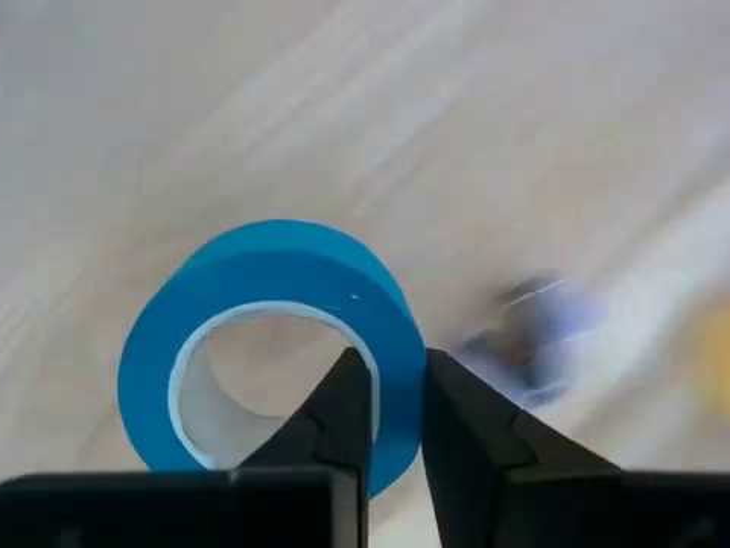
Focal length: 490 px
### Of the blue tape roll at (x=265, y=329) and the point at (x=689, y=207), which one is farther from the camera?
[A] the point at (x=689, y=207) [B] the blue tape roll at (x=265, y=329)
[A]

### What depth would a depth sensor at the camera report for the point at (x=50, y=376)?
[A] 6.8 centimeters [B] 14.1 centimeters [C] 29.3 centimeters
[B]

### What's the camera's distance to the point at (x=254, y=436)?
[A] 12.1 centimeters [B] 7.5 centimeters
[A]

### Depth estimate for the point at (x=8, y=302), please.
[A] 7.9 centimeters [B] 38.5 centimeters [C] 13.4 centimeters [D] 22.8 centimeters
[C]

